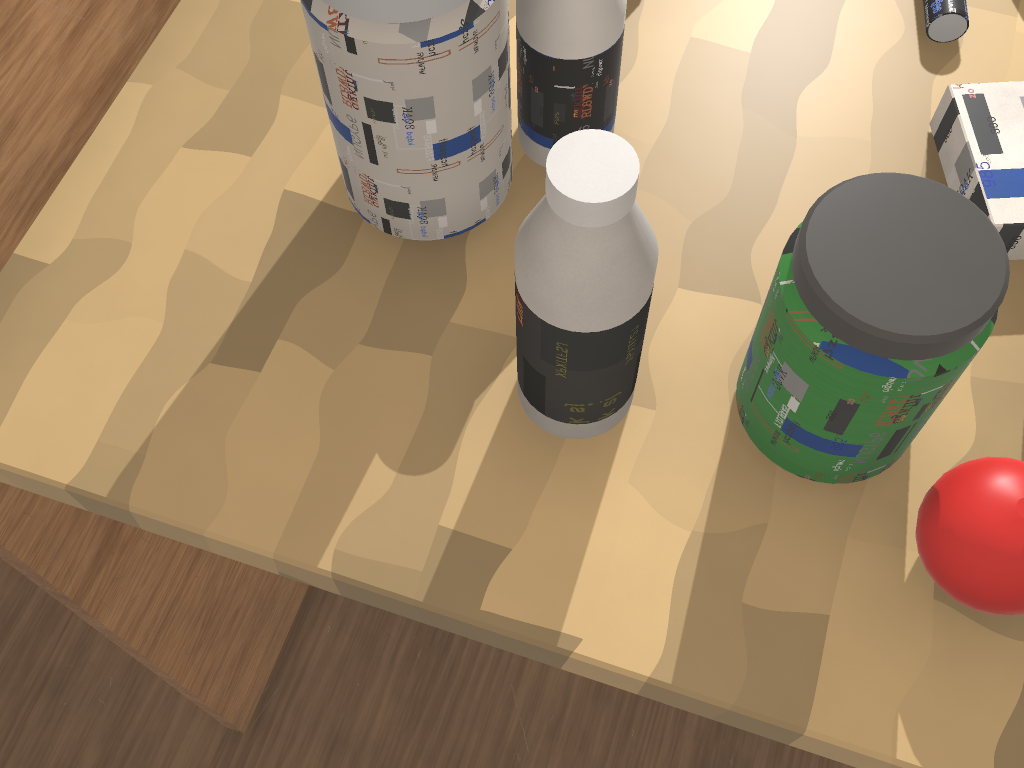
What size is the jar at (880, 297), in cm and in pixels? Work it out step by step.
Actual span ≈ 13.1 cm
Endpoints: (767, 457), (956, 192)
Apparent span = √((956 − 767)² + (457 − 192)²) = 325 px
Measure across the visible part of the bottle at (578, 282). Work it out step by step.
Actual span ≈ 4.9 cm
Endpoints: (515, 272), (651, 295)
Apparent span = √((651 − 515)² + (295 − 272)²) = 138 px
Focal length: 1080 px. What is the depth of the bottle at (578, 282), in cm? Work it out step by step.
Depth = focal length × actual span / apparent span = 1080 × 4.9 / 138 = 38.3 cm
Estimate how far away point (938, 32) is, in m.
0.57
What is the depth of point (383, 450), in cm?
46.8
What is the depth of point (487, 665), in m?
1.09
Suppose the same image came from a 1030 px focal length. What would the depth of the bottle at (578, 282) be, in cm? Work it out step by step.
Depth = focal length × actual span / apparent span = 1030 × 4.9 / 138 = 36.6 cm
